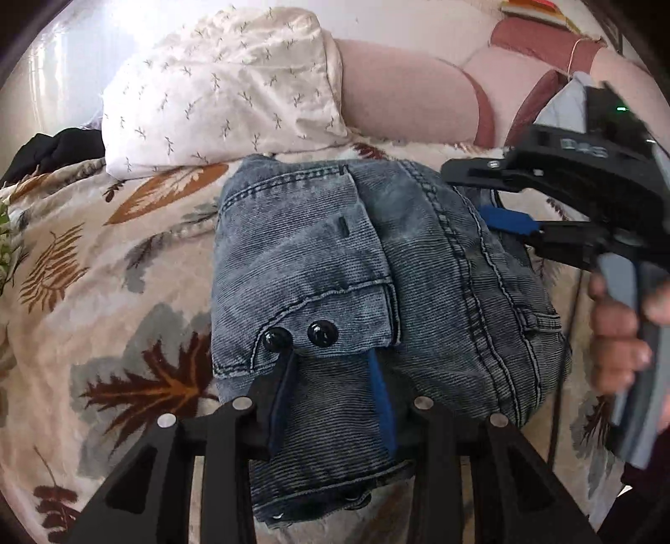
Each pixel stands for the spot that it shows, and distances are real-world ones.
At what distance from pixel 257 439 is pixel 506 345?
0.113m

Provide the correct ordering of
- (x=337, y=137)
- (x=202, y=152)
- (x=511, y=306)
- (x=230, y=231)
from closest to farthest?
(x=511, y=306) → (x=230, y=231) → (x=202, y=152) → (x=337, y=137)

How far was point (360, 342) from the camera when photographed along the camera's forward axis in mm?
102

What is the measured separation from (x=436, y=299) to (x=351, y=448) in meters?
0.071

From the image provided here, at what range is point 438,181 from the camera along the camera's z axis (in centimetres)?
14.4

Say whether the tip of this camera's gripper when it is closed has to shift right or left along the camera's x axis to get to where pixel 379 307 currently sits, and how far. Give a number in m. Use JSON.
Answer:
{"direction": "right", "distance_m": 0.020}

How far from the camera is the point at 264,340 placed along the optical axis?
0.103 meters

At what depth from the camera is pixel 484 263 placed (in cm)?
12.0

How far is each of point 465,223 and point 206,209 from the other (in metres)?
0.224

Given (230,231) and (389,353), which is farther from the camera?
(230,231)

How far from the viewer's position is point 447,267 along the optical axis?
0.111 meters

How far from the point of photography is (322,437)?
0.082 meters

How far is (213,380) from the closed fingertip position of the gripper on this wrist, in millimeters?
70

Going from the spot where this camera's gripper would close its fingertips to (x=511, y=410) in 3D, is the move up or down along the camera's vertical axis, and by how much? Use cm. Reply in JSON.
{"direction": "down", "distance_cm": 2.1}

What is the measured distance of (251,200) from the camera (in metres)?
0.135

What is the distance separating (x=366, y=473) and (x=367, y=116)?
0.483 metres

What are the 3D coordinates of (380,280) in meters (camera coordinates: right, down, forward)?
(0.021, -0.003, 0.106)

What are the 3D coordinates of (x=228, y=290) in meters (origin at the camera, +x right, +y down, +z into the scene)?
(-0.050, 0.001, 0.119)

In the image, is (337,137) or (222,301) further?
(337,137)

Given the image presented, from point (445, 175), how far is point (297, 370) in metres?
0.133

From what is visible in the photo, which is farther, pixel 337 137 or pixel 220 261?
pixel 337 137

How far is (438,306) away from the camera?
0.347 ft

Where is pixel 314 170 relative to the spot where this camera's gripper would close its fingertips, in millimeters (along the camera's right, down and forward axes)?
(-10, -105, 12)

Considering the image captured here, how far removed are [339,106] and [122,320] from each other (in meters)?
0.393

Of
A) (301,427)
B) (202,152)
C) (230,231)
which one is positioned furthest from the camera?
(202,152)

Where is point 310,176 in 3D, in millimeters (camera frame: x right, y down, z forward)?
(-12, -65, 140)

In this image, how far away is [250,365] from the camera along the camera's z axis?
0.103 metres
